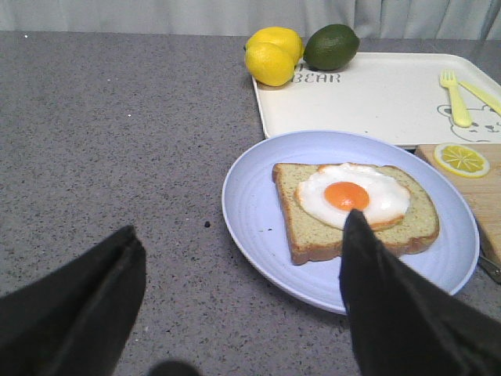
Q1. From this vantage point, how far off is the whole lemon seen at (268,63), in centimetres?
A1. Approximately 53.2 cm

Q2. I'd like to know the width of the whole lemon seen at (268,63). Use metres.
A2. Approximately 0.070 m

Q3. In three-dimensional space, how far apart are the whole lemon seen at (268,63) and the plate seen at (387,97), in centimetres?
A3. Approximately 18.3 cm

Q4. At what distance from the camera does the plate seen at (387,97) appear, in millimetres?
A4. Approximately 566 mm

